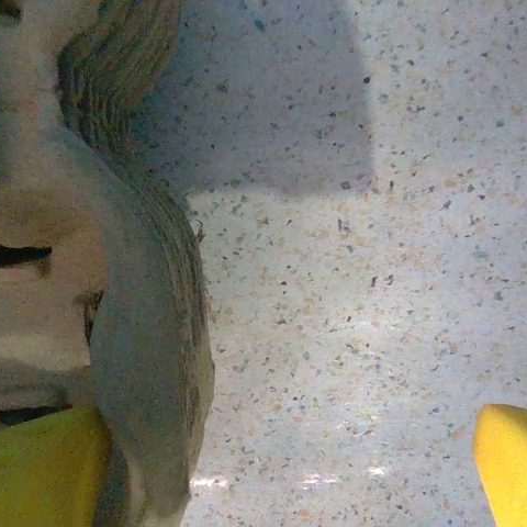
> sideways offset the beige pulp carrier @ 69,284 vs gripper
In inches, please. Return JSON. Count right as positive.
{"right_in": -2.5}
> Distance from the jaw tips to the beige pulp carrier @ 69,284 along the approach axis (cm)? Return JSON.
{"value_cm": 4.1}
